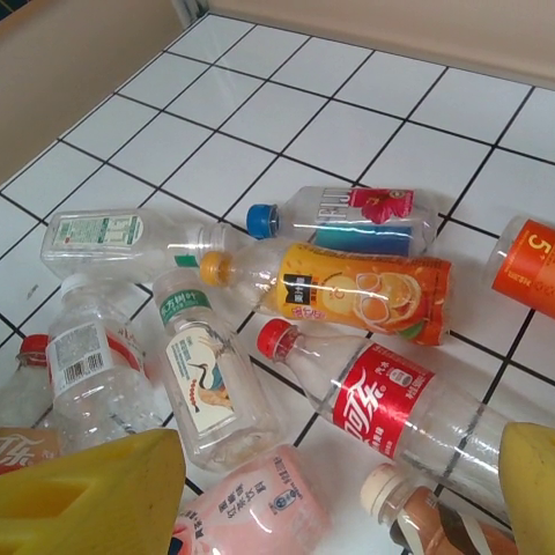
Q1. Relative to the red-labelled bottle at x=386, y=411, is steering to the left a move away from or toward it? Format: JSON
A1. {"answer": "away from"}

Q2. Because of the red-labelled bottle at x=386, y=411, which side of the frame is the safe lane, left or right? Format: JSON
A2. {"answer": "left"}

